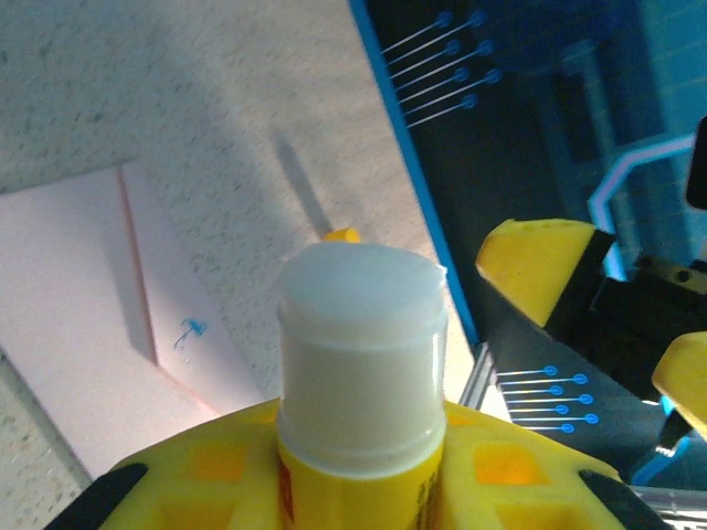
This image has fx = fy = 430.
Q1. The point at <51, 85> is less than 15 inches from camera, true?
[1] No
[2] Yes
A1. 2

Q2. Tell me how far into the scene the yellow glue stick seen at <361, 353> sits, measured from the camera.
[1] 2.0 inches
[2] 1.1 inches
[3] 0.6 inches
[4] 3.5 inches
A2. 1

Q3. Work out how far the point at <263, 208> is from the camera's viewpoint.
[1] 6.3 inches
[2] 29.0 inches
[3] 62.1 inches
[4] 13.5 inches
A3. 4

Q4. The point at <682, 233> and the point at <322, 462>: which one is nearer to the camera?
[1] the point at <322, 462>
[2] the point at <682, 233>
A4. 1

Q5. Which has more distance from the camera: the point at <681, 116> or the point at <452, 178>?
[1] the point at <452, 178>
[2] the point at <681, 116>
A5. 1

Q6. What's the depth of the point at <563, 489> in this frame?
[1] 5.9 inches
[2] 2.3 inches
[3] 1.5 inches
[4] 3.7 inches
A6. 2

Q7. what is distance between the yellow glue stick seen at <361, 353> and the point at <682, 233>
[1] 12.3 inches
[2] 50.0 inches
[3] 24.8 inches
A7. 3

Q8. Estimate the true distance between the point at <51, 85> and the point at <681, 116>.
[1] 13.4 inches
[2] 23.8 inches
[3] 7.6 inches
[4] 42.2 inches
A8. 2

